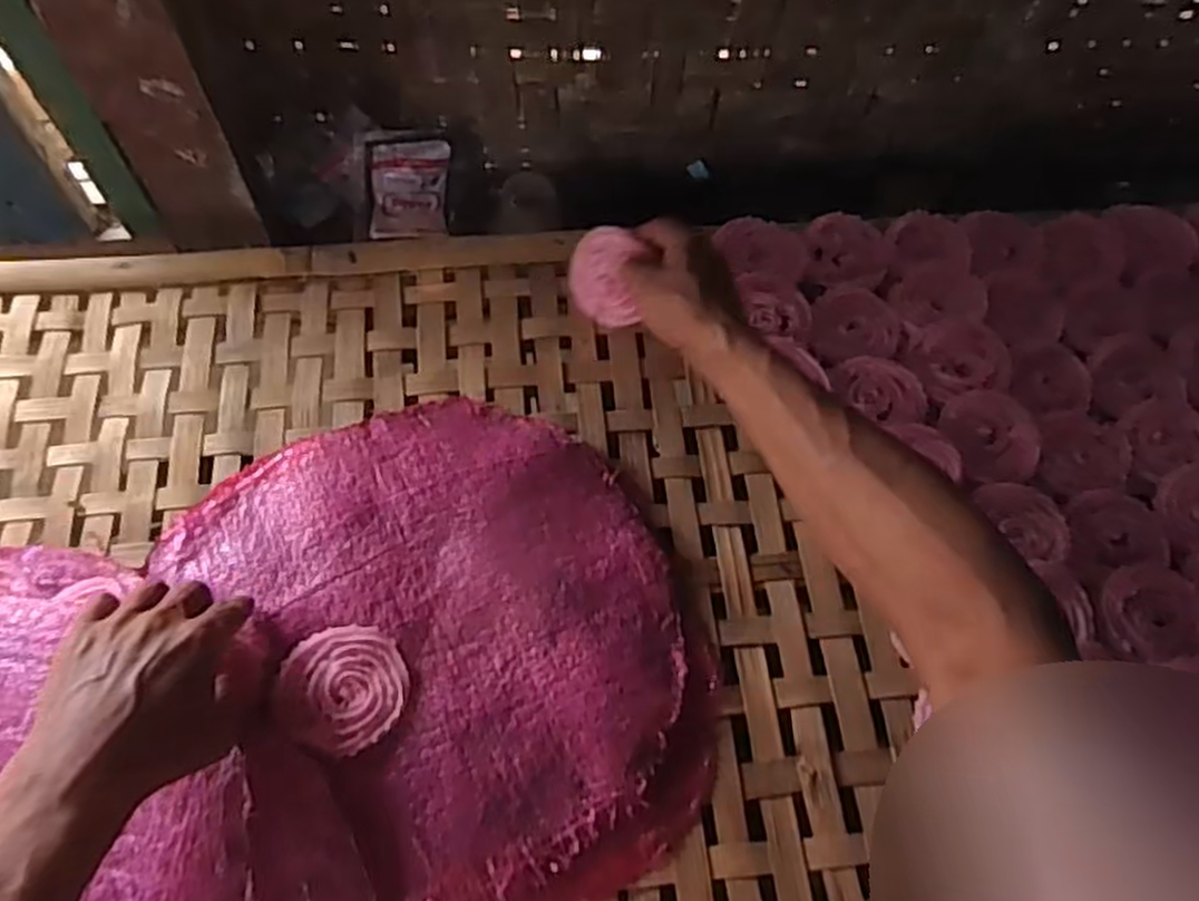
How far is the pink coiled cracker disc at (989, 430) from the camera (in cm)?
62.8
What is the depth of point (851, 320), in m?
0.668
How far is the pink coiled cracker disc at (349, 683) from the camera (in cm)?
51.3
